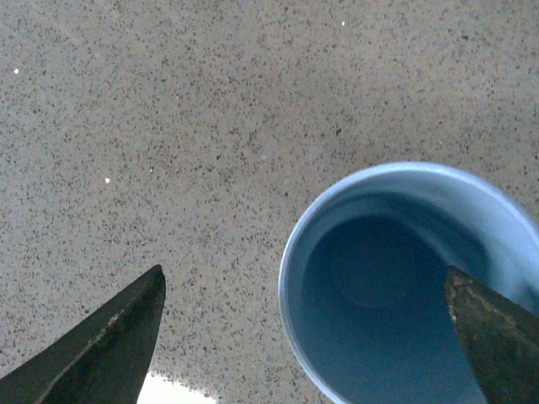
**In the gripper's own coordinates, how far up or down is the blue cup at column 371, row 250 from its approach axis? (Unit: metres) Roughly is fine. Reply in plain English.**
Move the gripper 0.05 m down.

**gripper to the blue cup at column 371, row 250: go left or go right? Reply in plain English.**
For the blue cup at column 371, row 250, it's right.

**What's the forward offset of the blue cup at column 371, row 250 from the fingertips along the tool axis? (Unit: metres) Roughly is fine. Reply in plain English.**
Looks like 0.08 m.

